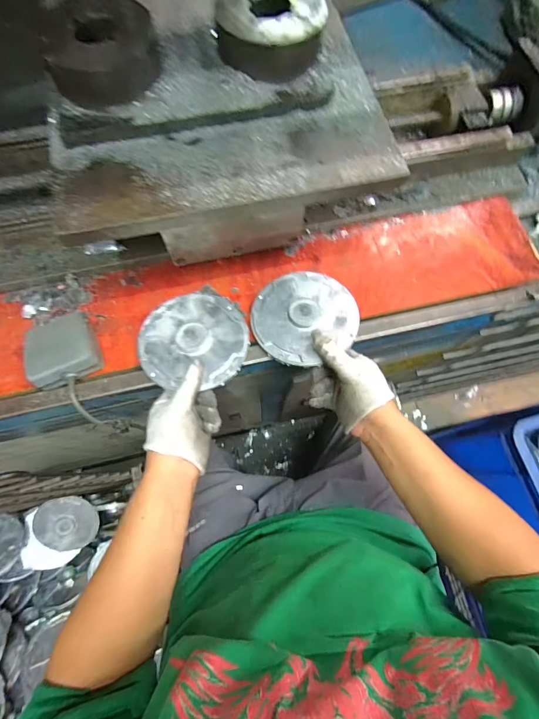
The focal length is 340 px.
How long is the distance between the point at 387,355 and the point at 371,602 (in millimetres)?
357

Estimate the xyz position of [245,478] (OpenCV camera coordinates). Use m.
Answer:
(-0.043, 0.209, 0.598)

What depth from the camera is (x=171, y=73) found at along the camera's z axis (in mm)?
360

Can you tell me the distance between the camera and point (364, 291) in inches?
18.96

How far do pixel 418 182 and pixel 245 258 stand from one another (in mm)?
290

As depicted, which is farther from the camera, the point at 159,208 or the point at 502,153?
the point at 502,153

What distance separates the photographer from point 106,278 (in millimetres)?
488

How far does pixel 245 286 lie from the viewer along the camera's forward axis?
483 mm

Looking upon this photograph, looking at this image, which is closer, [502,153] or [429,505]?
[429,505]

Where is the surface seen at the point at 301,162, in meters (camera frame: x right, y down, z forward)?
(0.033, -0.202, 0.349)

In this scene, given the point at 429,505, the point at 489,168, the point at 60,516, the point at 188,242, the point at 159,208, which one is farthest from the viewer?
the point at 60,516

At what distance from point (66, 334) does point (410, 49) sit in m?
0.836

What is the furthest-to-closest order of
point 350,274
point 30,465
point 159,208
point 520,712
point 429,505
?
point 30,465 → point 350,274 → point 429,505 → point 159,208 → point 520,712

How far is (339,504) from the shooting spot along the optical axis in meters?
0.526

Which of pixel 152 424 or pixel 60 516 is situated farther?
pixel 60 516

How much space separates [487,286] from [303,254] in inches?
10.51

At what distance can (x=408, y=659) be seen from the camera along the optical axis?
241 mm

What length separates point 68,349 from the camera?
0.421m

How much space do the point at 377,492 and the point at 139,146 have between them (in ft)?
1.793

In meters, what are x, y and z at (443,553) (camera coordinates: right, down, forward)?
(0.187, 0.209, 0.366)

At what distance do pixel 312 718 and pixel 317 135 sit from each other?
475 millimetres

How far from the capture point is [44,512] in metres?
0.778

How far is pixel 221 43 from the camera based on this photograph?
0.354 m
